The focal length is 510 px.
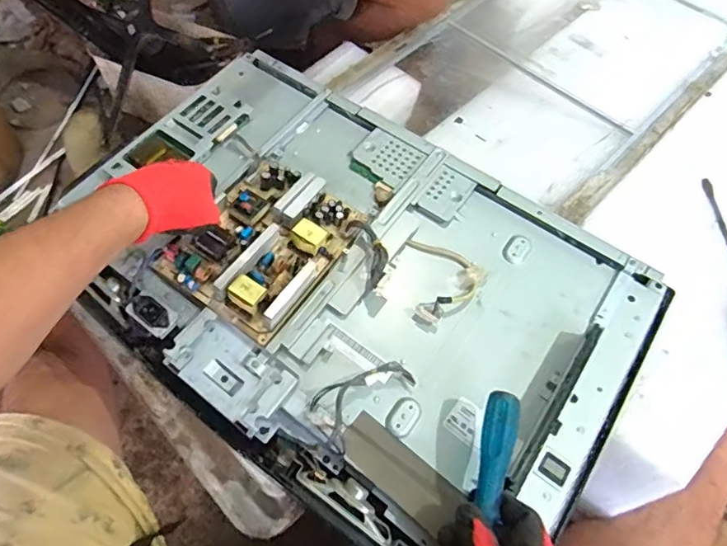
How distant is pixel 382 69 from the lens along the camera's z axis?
2.607ft

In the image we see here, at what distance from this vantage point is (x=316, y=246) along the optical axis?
554 mm

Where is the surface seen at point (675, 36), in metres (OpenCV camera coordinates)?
(0.497, -0.386, 0.886)

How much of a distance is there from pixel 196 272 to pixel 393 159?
0.933 feet

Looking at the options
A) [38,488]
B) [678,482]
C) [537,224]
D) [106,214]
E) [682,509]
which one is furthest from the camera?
[682,509]

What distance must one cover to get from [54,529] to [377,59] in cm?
74.0

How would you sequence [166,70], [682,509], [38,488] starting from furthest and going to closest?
[166,70] > [682,509] > [38,488]

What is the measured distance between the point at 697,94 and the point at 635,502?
0.59 m

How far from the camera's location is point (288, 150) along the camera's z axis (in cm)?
64.5

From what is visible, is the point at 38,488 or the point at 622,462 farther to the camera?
the point at 622,462

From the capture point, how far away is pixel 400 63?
2.647 ft

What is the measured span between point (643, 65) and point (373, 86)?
429mm

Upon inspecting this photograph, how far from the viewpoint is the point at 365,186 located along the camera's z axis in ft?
2.09

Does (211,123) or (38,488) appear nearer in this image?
(38,488)

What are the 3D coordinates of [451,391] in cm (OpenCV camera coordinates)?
(8.3, 11.6, 53.2)

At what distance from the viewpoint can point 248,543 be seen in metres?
0.72

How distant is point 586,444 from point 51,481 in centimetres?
51.6

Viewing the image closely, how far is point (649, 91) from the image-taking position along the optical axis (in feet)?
2.70

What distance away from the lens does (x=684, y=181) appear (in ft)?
2.43

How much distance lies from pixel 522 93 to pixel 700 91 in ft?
0.86

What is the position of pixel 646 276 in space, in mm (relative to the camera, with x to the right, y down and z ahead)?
(306, 2, 612)

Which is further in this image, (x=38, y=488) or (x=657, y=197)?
(x=657, y=197)

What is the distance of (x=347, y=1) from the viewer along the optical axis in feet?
2.61
